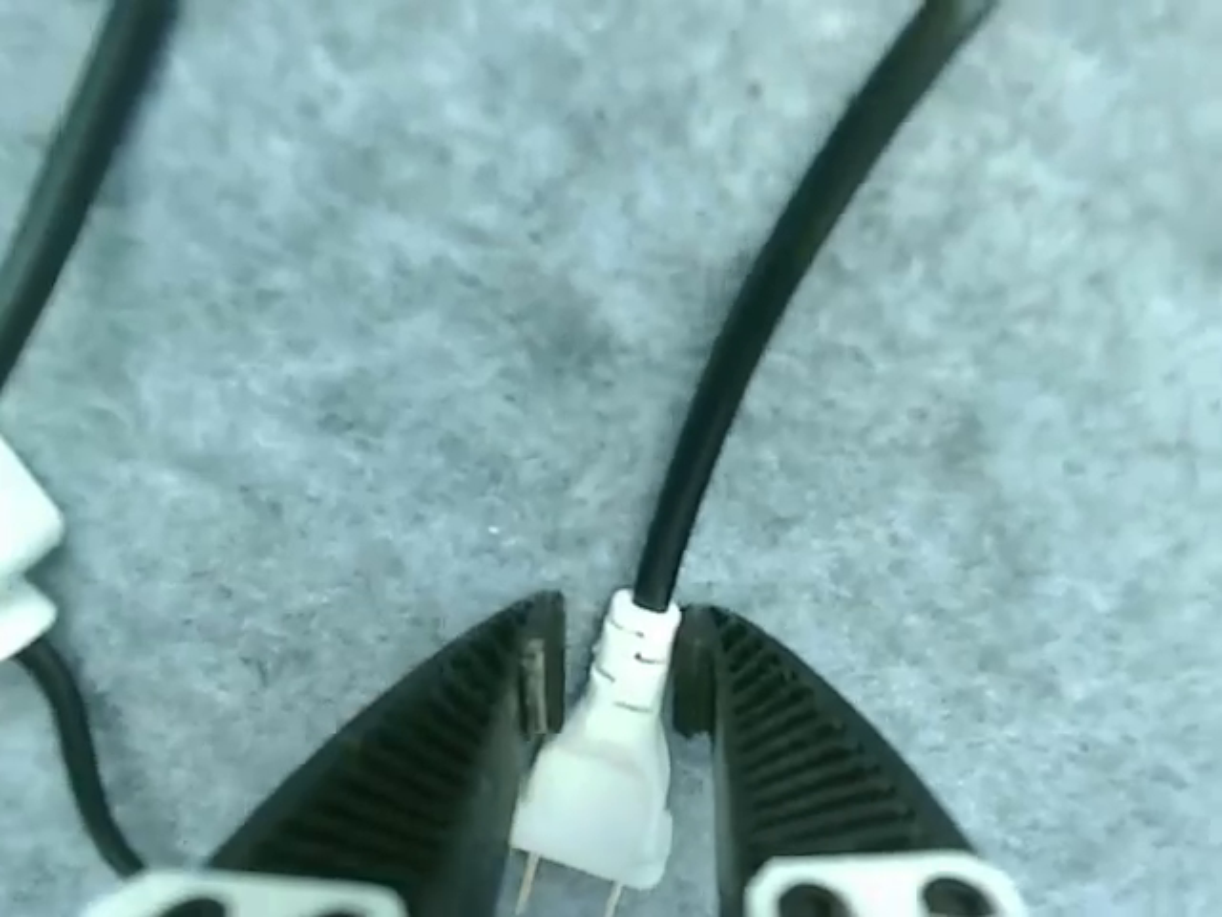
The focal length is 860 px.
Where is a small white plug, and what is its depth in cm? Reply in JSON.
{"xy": [592, 812], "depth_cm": 11.7}
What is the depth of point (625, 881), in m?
0.119
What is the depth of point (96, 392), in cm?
10.3
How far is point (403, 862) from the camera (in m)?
0.081
